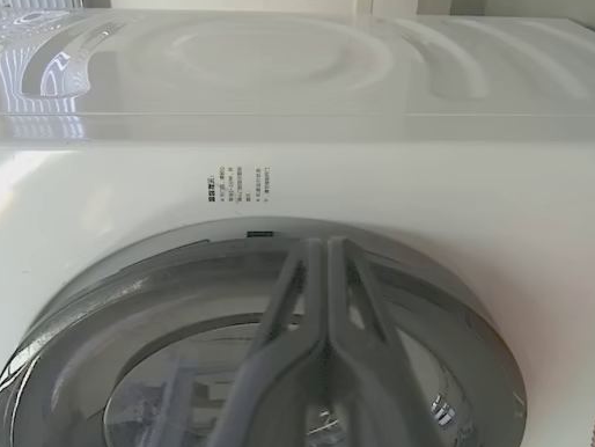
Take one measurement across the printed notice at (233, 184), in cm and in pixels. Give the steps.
True size ≈ 4.7 cm
Edges: (206, 184), (271, 184)
Size in pixels = 271 - 206 = 65 px
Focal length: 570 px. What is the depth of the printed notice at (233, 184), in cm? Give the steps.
Depth = focal length × true size / size in pixels = 570 × 4.7 / 65 = 41.2 cm
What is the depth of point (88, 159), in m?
0.400
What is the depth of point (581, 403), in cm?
54.9
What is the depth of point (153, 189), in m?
0.416
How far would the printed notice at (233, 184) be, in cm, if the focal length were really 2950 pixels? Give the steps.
Depth = focal length × true size / size in pixels = 2950 × 4.7 / 65 = 213.3 cm
